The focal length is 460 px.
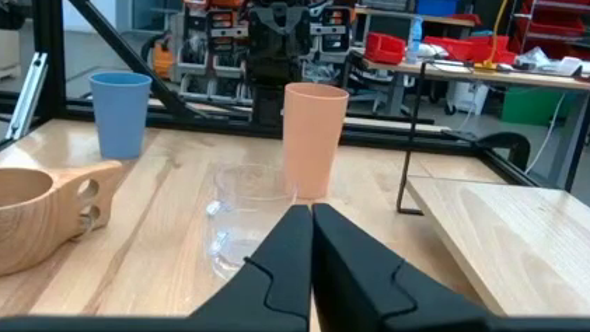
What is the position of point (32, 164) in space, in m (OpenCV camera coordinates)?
(-0.332, -0.002, 0.548)

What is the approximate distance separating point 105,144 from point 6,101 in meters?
0.273

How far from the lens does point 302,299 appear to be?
63 mm

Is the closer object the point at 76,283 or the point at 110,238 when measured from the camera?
the point at 76,283

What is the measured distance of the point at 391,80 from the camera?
8.640 feet

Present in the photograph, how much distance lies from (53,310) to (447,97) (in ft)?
15.755

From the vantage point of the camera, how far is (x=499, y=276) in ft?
1.194

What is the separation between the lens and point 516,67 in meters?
2.649

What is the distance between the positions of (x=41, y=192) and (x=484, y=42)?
257.2 centimetres

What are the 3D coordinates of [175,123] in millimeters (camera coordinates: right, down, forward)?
(-199, -70, 737)

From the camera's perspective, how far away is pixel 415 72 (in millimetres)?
2293

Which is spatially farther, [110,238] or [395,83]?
[395,83]

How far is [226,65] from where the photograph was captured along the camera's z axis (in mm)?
2322

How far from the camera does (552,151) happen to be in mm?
3319

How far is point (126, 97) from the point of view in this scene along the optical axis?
0.560m

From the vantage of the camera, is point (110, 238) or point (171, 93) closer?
point (110, 238)

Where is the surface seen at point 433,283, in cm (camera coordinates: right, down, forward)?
(2.0, 1.7, 6.9)

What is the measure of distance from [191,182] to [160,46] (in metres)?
4.533

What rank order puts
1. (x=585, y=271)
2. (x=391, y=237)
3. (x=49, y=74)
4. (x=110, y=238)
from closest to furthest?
(x=585, y=271)
(x=110, y=238)
(x=391, y=237)
(x=49, y=74)

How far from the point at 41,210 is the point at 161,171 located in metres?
0.235

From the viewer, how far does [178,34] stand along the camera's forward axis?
102.11 inches

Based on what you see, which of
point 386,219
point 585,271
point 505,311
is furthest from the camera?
point 386,219

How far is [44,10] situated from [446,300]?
30.00 inches
